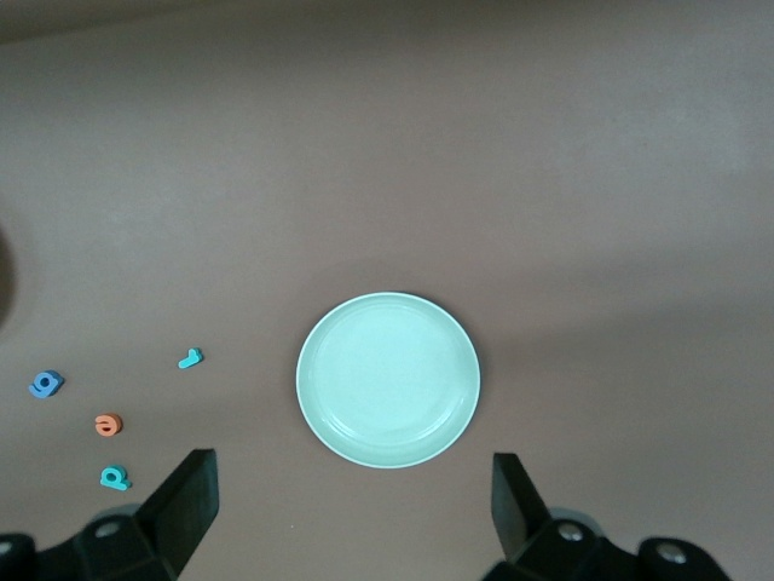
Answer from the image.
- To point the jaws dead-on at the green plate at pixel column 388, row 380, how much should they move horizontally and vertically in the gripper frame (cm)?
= 1.3 right, 8.1 down
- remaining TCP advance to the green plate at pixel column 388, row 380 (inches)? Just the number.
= 14.0
